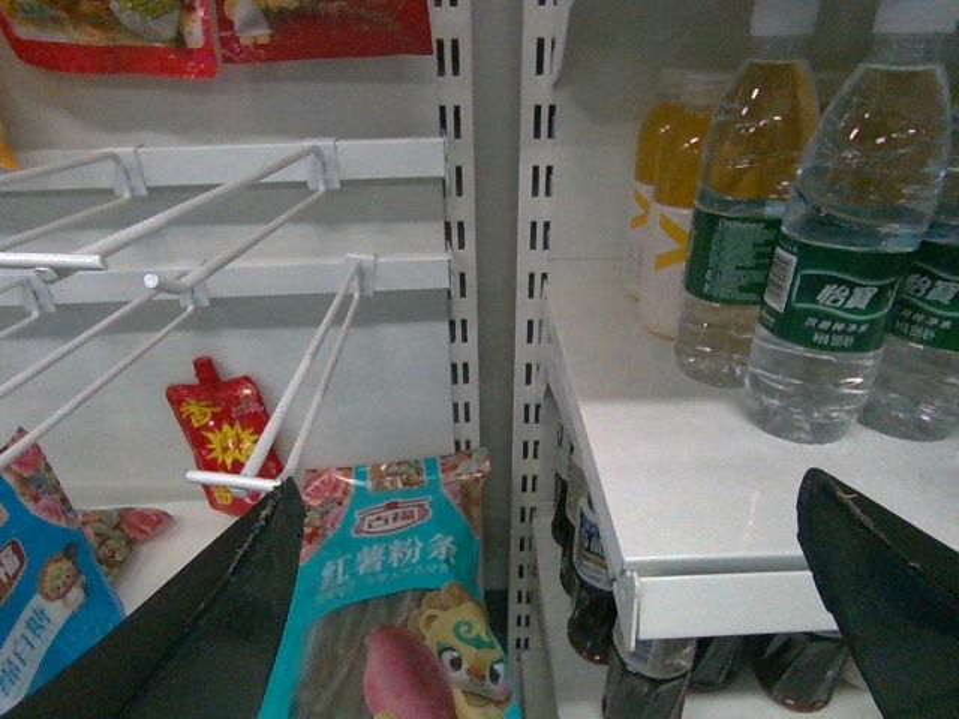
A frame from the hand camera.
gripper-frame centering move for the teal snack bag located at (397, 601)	Left by 3 inches / down by 13 inches.
